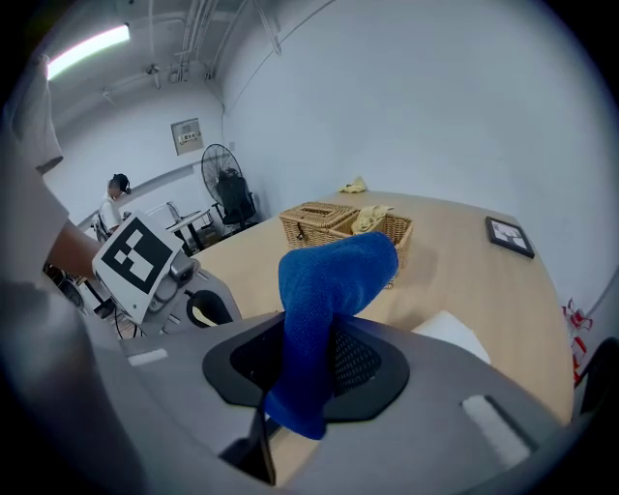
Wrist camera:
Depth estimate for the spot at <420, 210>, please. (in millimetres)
Looks like 518 mm.
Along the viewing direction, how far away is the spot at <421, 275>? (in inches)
Roughly 9.8 in.
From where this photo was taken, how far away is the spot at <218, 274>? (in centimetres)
The camera is 36.9 cm from the spot at <218, 274>.
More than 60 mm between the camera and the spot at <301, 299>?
Yes.
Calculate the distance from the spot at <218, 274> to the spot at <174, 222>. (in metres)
Around 1.505 m, point to point.
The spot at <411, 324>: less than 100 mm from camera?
No.
